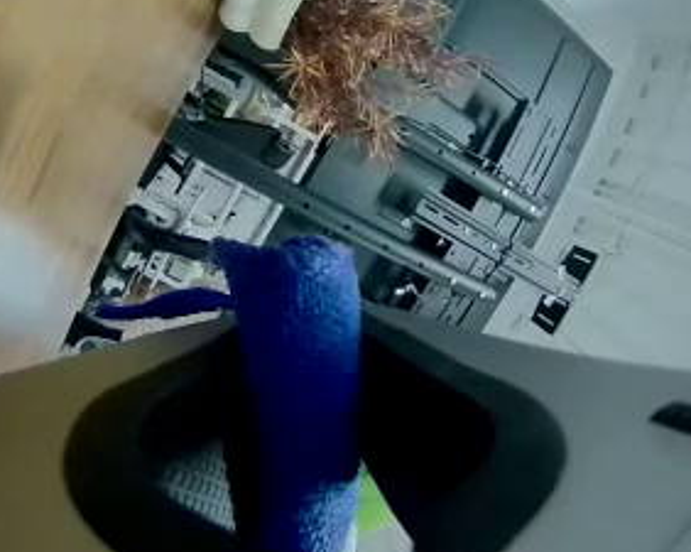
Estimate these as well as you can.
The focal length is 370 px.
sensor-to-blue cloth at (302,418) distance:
0.07m
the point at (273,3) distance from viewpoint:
0.28m
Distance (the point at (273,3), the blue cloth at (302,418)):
0.35m
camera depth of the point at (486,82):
0.79m
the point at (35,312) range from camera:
0.32m
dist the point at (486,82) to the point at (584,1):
2.03m
